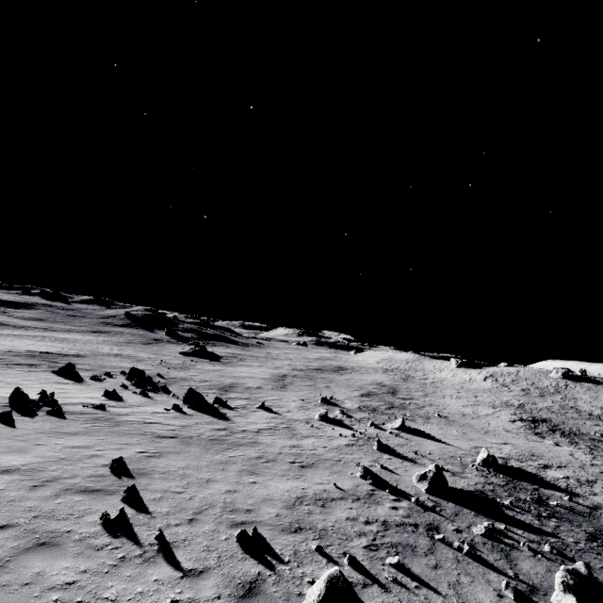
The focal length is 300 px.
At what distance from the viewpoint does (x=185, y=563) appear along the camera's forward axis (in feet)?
20.4

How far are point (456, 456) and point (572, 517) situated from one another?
22.5ft

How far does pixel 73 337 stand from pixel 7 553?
6592 cm

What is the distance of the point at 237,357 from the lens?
2729 inches

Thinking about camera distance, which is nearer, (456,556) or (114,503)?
(114,503)

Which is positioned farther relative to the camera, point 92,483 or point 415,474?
point 415,474

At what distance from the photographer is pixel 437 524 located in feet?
36.7

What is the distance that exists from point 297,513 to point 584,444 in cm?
3825

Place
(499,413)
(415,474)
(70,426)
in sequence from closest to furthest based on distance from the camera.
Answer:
(70,426) → (415,474) → (499,413)

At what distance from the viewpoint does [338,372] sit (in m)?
66.2

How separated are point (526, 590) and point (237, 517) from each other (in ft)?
27.1

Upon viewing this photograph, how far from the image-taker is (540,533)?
1209 centimetres

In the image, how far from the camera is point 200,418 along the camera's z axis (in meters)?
19.7

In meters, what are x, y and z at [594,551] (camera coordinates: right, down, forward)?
(11.13, 9.49, 11.44)

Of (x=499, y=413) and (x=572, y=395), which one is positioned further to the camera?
(x=572, y=395)

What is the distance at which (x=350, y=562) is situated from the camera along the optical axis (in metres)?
7.51

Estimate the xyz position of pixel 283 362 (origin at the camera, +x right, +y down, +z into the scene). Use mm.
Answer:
(-4414, 14601, 72438)

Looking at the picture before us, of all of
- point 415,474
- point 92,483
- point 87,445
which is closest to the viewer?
point 92,483

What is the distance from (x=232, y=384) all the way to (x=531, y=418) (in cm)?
3973

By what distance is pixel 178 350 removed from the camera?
217 ft

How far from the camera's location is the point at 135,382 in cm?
2750

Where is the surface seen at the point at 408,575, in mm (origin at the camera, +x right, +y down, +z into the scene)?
(2749, 7036, 7750)

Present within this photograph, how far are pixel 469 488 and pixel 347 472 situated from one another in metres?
6.62
